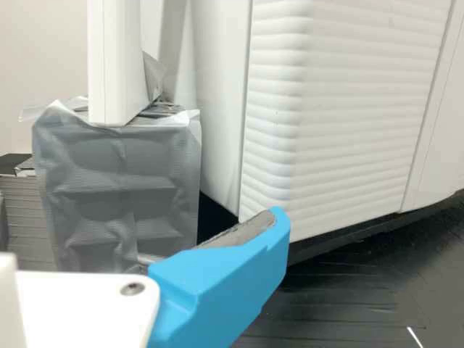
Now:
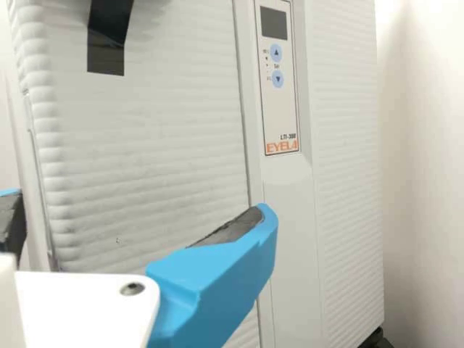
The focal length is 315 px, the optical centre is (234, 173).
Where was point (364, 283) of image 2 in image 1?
out of view
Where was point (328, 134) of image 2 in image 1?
out of view
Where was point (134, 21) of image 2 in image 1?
out of view
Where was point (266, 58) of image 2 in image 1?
out of view
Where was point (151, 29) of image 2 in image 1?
out of view
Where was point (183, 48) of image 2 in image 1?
out of view
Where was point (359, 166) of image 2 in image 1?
out of view
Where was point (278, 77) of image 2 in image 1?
out of view
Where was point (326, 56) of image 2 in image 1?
out of view
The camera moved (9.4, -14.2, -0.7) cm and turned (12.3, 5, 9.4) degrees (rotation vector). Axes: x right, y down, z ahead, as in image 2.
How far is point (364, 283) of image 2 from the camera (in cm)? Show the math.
In image 1: out of view, so can't triangulate
Estimated depth ≈ 29.1 cm
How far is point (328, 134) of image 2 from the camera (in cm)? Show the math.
In image 1: out of view, so can't triangulate
Estimated depth ≈ 24.5 cm
